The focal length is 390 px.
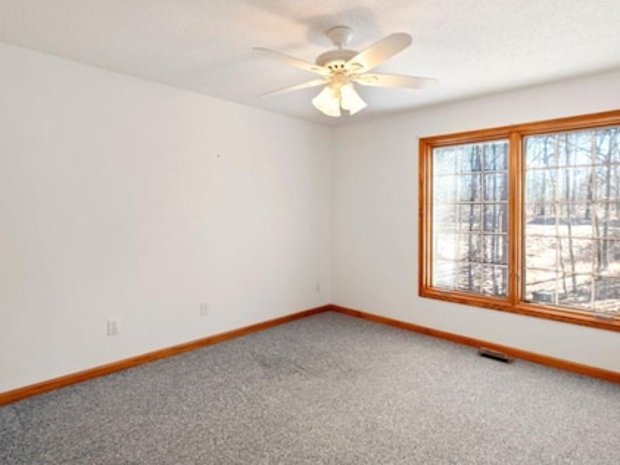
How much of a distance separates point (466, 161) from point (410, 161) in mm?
574

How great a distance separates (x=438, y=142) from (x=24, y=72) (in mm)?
3645

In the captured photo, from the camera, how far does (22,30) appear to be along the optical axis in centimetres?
232

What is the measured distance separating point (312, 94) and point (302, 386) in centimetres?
254

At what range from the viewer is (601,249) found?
324cm

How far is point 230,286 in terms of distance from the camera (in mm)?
4052

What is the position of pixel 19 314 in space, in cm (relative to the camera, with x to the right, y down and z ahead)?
(-199, 55, 270)

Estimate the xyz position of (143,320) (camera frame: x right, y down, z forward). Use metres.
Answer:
(-1.43, 0.74, 3.39)

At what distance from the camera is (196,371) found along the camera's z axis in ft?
10.6

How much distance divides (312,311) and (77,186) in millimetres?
2988

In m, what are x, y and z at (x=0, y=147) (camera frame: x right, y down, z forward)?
(-2.06, -0.57, 2.55)

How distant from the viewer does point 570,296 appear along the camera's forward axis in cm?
342

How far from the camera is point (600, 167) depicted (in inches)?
126

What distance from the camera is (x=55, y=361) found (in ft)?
9.47

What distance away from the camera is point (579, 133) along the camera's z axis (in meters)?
3.27

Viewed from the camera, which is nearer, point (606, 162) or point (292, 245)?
point (606, 162)

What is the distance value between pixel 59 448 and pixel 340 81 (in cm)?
263

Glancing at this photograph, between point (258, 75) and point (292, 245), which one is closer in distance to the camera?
point (258, 75)

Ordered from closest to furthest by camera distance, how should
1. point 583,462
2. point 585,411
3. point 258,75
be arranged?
point 583,462 → point 585,411 → point 258,75

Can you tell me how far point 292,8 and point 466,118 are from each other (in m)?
2.45

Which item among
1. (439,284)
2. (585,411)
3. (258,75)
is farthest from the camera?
(439,284)

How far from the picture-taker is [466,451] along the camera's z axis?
2.22 m
